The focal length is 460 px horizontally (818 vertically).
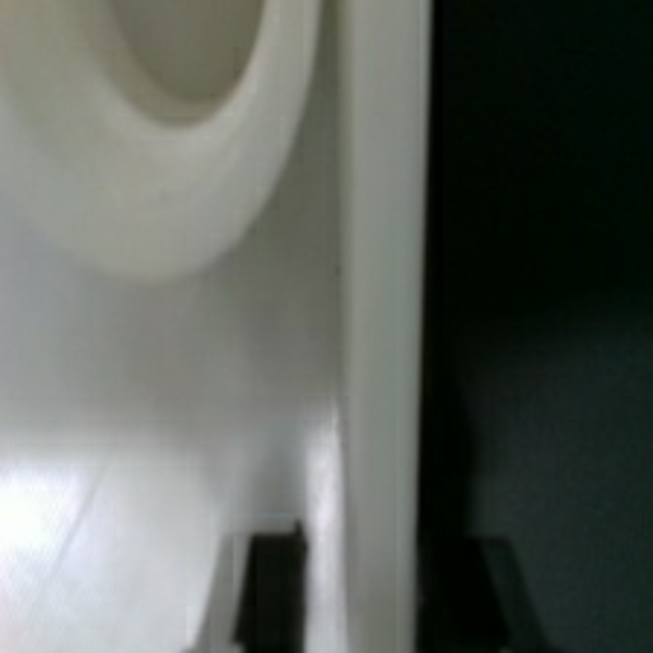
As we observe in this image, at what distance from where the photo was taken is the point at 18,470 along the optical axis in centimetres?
8.8

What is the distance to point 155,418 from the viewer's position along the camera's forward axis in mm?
87

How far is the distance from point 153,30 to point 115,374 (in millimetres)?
35

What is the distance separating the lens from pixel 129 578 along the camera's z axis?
0.094 metres

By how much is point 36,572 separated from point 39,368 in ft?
0.086

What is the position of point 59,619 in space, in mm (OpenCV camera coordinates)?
(-56, 35, 96)

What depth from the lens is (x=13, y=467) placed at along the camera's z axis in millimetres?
88

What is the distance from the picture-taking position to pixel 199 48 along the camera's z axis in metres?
0.073

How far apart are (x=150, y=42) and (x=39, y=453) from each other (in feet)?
0.162

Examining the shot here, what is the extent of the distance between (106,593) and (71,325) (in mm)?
33

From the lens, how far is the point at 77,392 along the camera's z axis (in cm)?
8.5

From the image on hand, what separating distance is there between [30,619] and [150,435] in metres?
0.037

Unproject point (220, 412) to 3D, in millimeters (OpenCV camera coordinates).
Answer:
(-21, 10, 87)

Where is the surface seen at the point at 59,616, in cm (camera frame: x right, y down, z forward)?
(-5.6, 3.4, 9.5)

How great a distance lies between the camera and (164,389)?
86 mm

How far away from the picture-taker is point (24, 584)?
0.093 meters

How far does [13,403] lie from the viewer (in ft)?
0.279
